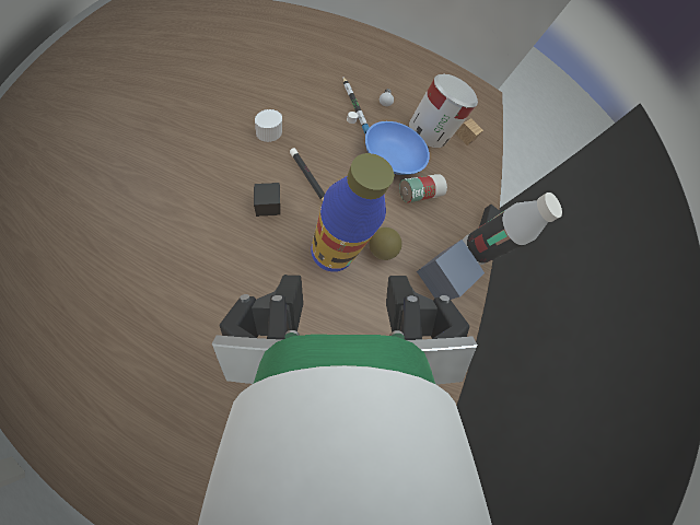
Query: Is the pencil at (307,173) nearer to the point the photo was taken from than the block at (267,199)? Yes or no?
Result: No
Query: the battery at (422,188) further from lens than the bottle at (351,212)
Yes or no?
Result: Yes
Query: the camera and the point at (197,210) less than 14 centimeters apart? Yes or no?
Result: No
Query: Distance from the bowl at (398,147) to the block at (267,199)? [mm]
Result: Looks like 224 millimeters.
